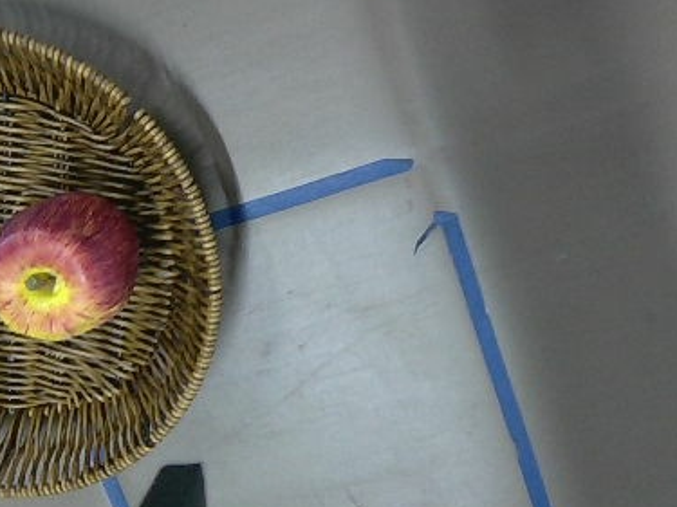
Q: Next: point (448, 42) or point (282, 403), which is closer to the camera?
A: point (448, 42)
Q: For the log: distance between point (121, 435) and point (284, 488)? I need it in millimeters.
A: 98 millimetres
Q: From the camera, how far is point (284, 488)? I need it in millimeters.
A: 497 millimetres
